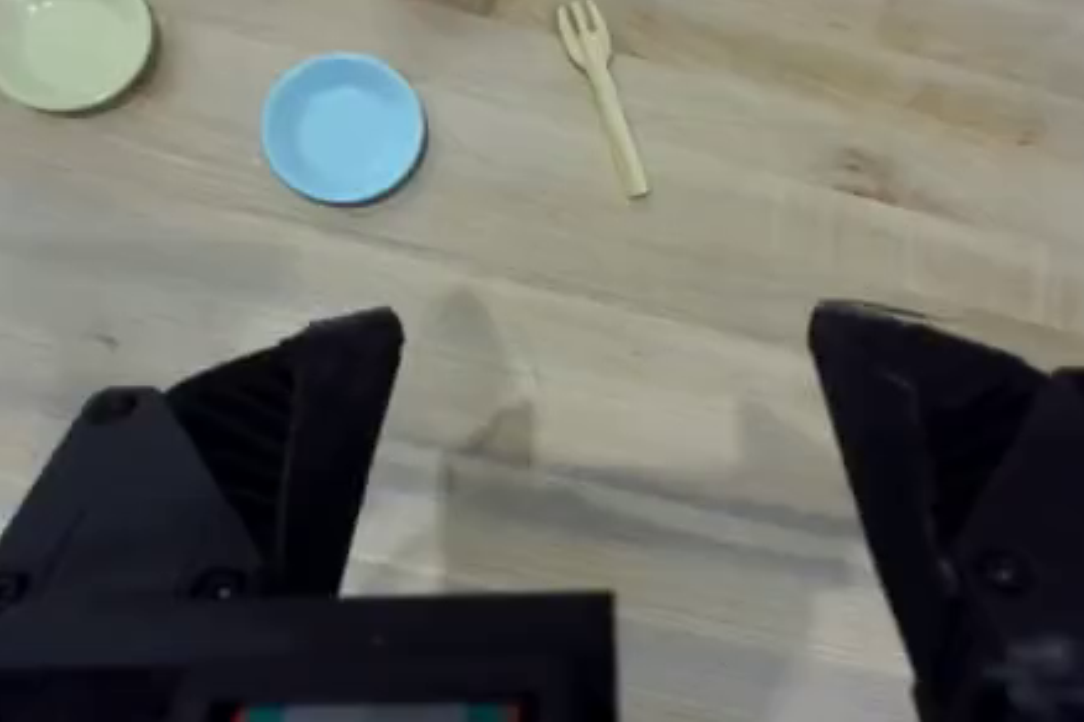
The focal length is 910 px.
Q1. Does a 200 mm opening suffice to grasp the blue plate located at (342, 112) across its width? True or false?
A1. true

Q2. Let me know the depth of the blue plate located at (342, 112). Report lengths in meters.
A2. 0.458 m

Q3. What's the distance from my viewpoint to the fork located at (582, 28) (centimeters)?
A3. 48.5 cm

